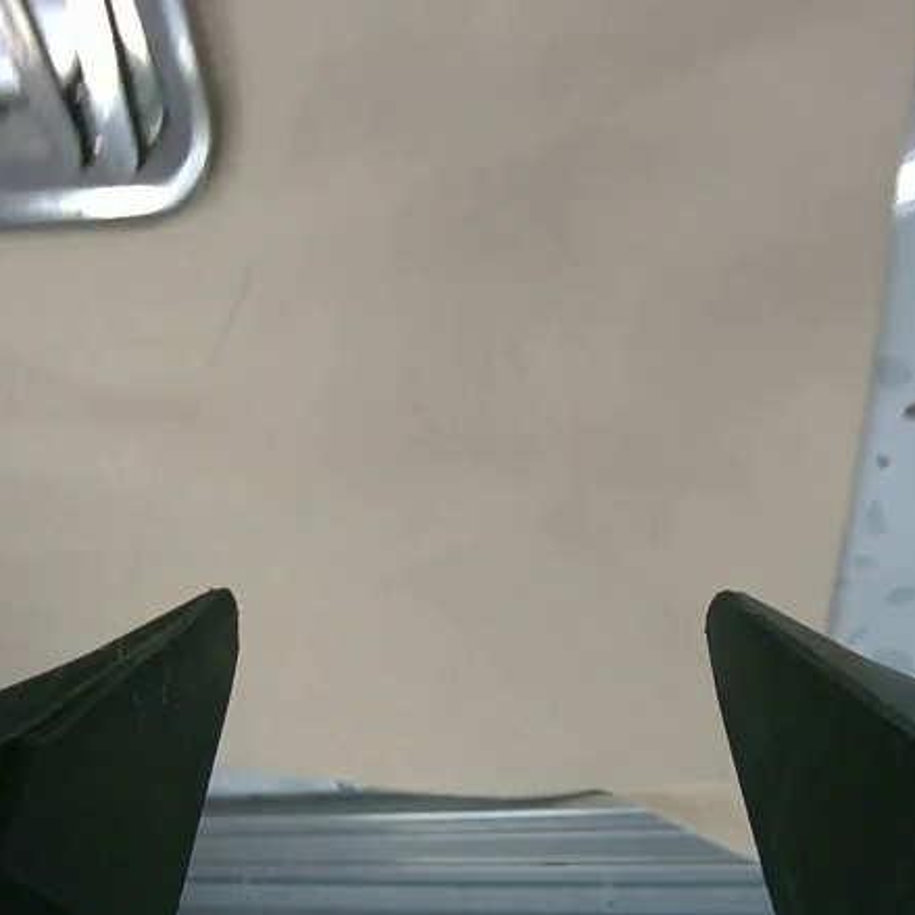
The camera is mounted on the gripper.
Counting only the direction the gripper points, the cloth at pixel [422, 419] is ahead of the jaw tips by 13.2 centimeters.
Aligning the TCP with the tray at pixel [5, 124] requires a shift to the left.
Relative to the end effector, the cloth at pixel [422, 419] falls on the left.
